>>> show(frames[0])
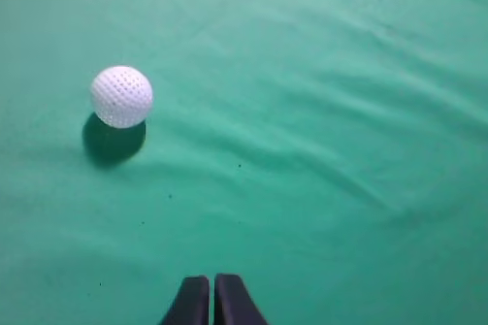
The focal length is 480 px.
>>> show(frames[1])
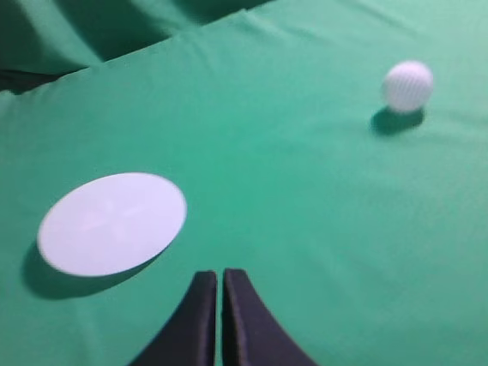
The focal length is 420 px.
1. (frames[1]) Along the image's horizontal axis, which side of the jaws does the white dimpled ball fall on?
Right.
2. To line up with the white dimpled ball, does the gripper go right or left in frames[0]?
Left.
